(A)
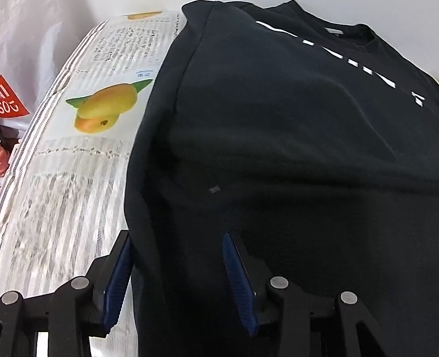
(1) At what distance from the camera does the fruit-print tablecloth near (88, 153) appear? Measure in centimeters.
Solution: approximately 16.2 cm
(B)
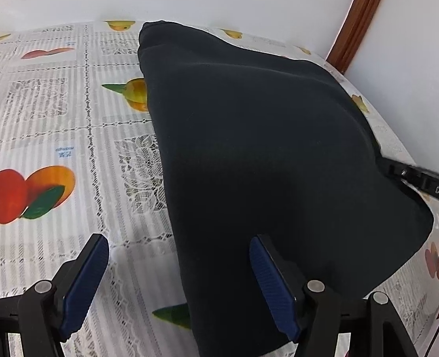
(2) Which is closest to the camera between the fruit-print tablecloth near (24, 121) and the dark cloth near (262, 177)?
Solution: the dark cloth
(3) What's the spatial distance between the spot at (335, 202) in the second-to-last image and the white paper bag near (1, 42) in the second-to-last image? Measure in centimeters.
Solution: approximately 44.1 cm
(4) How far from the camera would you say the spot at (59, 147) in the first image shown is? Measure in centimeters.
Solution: approximately 16.2 cm
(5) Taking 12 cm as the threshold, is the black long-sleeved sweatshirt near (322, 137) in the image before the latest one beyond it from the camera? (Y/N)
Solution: Y
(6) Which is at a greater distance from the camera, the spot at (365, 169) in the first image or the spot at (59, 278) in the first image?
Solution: the spot at (365, 169) in the first image
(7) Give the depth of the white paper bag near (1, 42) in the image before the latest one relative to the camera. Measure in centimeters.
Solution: approximately 19.6 cm
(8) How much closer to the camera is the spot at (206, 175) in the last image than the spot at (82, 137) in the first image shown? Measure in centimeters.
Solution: 3.7 cm
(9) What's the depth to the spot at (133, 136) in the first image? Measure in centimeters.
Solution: approximately 17.6 cm
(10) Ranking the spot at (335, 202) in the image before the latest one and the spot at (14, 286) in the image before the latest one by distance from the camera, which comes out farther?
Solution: the spot at (335, 202) in the image before the latest one
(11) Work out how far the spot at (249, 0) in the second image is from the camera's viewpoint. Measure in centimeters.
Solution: approximately 42.2 cm
